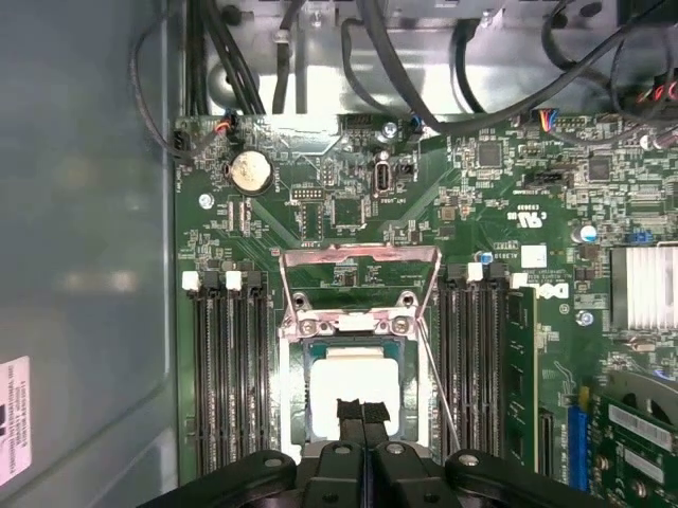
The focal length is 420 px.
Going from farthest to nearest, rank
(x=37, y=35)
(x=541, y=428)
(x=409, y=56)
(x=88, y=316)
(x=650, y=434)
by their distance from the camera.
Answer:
(x=409, y=56) > (x=541, y=428) > (x=650, y=434) > (x=88, y=316) > (x=37, y=35)

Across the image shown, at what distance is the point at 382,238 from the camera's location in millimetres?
218

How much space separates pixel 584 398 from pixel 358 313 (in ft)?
0.40

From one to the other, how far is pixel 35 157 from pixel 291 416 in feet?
0.52

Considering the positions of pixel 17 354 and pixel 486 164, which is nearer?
pixel 17 354

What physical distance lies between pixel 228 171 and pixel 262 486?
0.504ft

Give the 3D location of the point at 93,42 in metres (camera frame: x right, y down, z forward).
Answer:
(-0.087, -0.077, 0.147)

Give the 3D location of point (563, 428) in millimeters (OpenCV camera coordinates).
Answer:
(118, 89, 219)

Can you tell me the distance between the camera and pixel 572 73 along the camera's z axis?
0.20 metres

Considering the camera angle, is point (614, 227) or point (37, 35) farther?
point (614, 227)

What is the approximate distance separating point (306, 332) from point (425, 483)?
12.6 cm

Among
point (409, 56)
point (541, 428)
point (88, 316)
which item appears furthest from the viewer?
point (409, 56)

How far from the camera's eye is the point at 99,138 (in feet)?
0.49

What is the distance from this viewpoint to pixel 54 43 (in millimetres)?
126

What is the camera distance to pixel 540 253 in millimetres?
219

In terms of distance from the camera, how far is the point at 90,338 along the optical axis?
144 mm

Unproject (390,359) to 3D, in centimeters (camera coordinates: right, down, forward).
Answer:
(2.6, 5.0, 21.0)

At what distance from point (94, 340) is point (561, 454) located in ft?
0.75

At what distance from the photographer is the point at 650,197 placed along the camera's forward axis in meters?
0.22

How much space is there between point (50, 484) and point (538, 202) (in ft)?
0.77

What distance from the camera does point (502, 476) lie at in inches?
3.81

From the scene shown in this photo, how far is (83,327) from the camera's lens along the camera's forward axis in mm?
140

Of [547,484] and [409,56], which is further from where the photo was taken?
[409,56]
